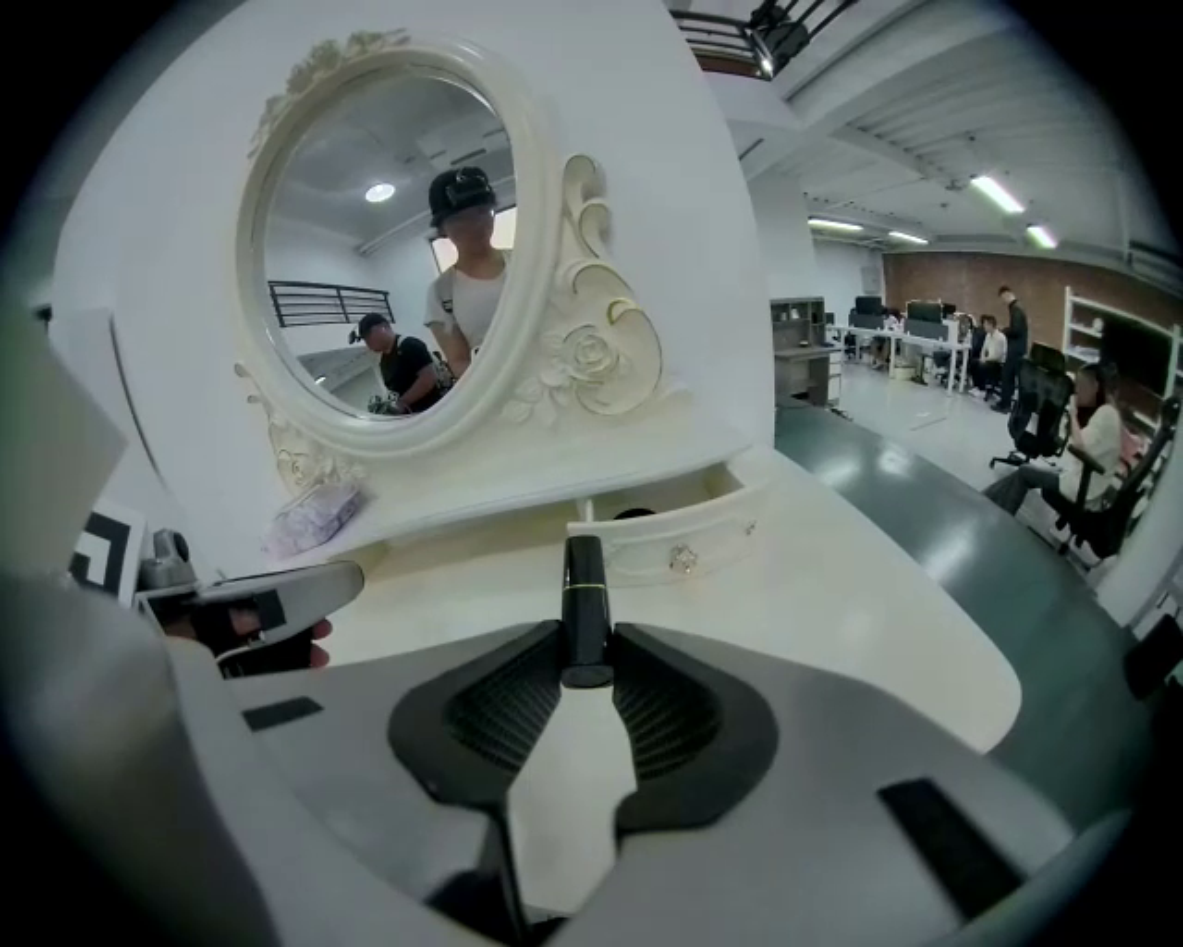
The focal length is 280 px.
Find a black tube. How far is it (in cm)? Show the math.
Pixel: (585, 574)
Opposite edges: (562, 611), (609, 611)
Apparent size = 609 - 562 = 47 px
Real size ≈ 1.9 cm
Distance = focal length · real size / apparent size = 280 · 1.9 / 47 = 11.3 cm
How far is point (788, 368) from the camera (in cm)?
271.4
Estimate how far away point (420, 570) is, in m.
0.349
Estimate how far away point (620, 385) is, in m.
0.323
